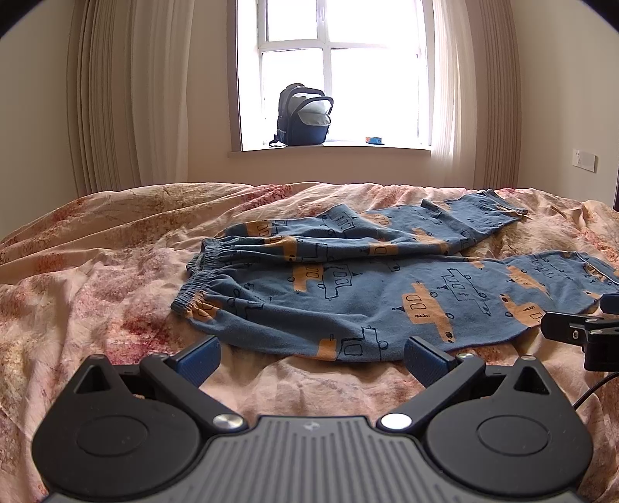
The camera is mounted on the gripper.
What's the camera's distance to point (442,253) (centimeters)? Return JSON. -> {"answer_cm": 39.3}
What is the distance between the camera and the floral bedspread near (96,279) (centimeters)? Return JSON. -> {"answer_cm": 33.2}
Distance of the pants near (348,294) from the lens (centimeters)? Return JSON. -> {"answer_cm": 30.4}
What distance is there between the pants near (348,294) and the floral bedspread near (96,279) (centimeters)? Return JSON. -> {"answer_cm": 35.5}
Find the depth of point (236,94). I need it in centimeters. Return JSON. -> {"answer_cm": 150.5}
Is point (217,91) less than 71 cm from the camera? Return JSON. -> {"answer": false}
